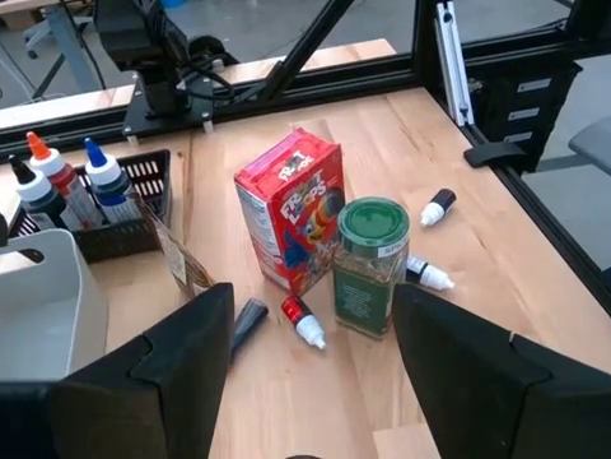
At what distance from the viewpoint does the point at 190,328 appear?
0.077 meters

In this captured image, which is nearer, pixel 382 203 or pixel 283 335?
pixel 382 203

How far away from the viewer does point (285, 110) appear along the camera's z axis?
1.909 ft

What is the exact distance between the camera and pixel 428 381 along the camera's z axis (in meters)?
0.089

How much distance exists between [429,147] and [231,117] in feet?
0.885

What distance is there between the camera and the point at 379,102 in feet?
1.891

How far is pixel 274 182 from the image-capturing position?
28.5 cm

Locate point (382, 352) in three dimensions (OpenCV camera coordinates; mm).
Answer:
(58, 94, 318)

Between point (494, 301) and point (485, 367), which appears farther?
point (494, 301)

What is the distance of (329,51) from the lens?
0.701 metres

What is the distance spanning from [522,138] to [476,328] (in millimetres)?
687

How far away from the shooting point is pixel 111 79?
266.7 centimetres

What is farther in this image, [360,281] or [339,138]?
[339,138]

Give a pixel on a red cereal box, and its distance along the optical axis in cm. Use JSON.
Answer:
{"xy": [288, 204], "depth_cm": 29.2}

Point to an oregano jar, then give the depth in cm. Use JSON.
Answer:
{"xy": [373, 260], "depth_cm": 26.1}

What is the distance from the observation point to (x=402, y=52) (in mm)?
632

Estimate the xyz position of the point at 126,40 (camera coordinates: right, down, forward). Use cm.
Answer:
(-20.7, -21.9, 46.3)

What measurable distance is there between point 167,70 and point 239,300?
0.333 m

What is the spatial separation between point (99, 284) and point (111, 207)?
0.077 meters
